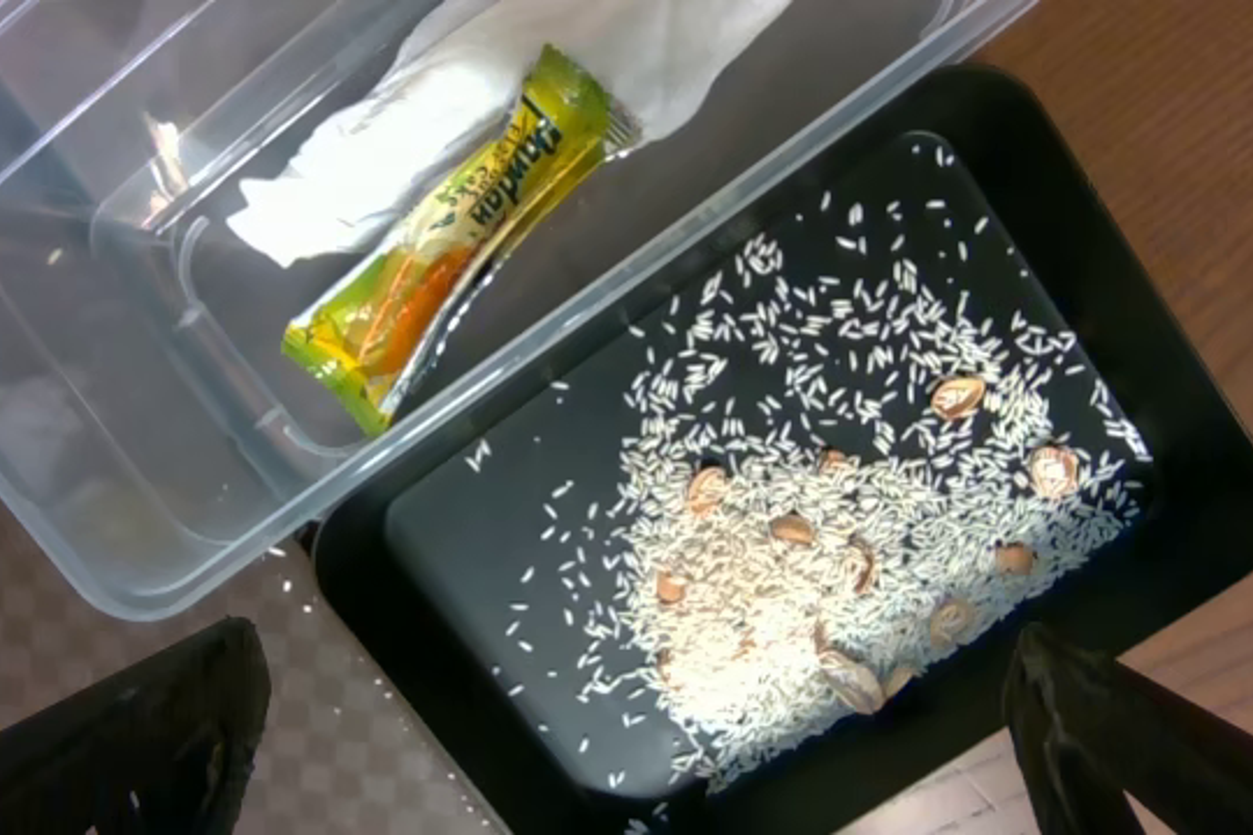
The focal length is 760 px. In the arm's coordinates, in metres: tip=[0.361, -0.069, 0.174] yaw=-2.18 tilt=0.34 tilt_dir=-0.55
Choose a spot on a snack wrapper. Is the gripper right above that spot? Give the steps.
Snack wrapper: at (363, 337)
Where the gripper would land: (639, 467)
Gap right in the picture ≈ -0.093 m
Gap up in the picture ≈ 0.047 m
Picture right, in the arm's axes = (cos(yaw), sin(yaw)) = (cos(-2.18), sin(-2.18)) = (-0.572, -0.820)
Picture up, in the arm's axes = (-sin(yaw), cos(yaw)) = (0.820, -0.572)
Move = gap right · picture right + gap up · picture up = -0.093 · (-0.572, -0.820) + 0.047 · (0.820, -0.572) = (0.092, 0.049) m
New position = tip + move = (0.361, -0.069) + (0.092, 0.049) = (0.453, -0.020) m
Length of the move = √(0.092² + 0.049²) = 0.104 m
Lined up (within 0.02 m)? 0.104 ≥ 0.02, so no
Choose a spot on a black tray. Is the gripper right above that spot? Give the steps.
Black tray: at (1203, 536)
Where the gripper would land: (639, 467)
Gap right in the picture ≈ 0.195 m
Gap up in the picture ≈ -0.021 m
Picture right, in the arm's axes = (cos(yaw), sin(yaw)) = (cos(-2.18), sin(-2.18)) = (-0.572, -0.820)
Picture up, in the arm's axes = (-sin(yaw), cos(yaw)) = (0.820, -0.572)
Move = gap right · picture right + gap up · picture up = 0.195 · (-0.572, -0.820) + (-0.021) · (0.820, -0.572) = (-0.129, -0.148) m
New position = tip + move = (0.361, -0.069) + (-0.129, -0.148) = (0.232, -0.217) m
Length of the move = √((-0.129)² + (-0.148)²) = 0.196 m
Lined up (within 0.02 m)? 0.196 ≥ 0.02, so no
